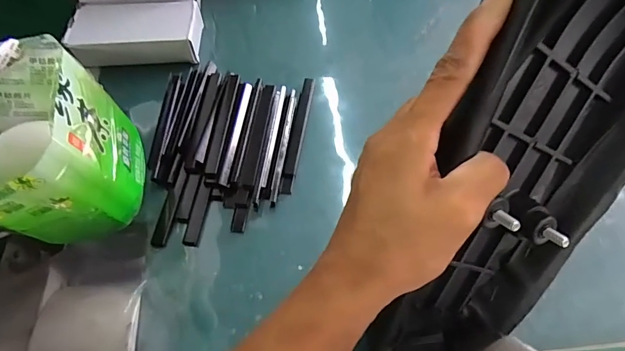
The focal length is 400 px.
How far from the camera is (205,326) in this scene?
0.295 meters

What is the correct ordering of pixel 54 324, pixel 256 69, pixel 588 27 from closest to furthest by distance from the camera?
pixel 588 27 < pixel 54 324 < pixel 256 69

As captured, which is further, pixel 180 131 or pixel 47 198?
pixel 180 131

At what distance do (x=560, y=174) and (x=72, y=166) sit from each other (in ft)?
0.970

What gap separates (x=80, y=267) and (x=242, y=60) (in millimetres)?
250

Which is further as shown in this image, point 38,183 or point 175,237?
point 175,237

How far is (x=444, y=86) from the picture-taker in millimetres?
180

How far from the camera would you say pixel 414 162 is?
18.0cm

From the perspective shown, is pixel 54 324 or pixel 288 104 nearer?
pixel 54 324

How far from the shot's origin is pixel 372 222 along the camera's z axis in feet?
0.592

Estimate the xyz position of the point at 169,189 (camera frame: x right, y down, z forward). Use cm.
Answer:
(-12.0, 1.1, 33.8)

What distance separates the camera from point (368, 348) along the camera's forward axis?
0.755 feet

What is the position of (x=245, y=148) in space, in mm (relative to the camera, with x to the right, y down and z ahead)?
(-59, -24, 355)

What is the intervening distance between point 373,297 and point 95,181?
181mm

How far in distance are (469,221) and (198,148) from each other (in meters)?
0.251

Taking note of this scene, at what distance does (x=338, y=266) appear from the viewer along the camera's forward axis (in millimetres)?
185

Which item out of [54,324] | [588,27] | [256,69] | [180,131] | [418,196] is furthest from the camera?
[256,69]

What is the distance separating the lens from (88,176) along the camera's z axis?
24.1cm

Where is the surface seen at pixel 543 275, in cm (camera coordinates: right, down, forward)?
(14.7, 6.3, 25.7)

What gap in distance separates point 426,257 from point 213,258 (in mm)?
193

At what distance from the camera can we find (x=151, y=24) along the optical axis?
0.474 m

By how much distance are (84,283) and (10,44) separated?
0.620 feet

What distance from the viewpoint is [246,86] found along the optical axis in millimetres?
388
